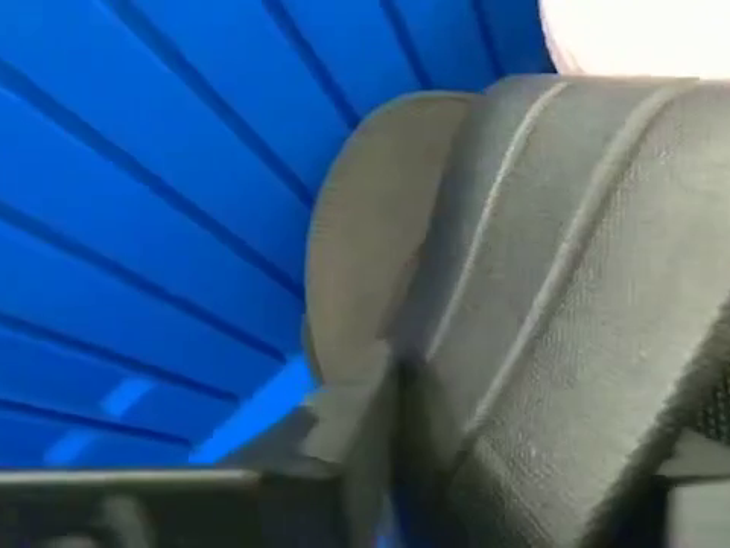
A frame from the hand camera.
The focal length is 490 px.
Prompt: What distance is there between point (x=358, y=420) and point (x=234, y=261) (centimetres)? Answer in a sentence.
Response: The direct distance between point (x=358, y=420) and point (x=234, y=261) works out to 13.4 cm.

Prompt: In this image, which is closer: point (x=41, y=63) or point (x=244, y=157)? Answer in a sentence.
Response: Point (x=41, y=63) and point (x=244, y=157) differ in depth, and the closer of them is point (x=41, y=63).

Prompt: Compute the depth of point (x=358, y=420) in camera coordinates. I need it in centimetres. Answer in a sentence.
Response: Point (x=358, y=420) is at a depth of 7.0 cm.

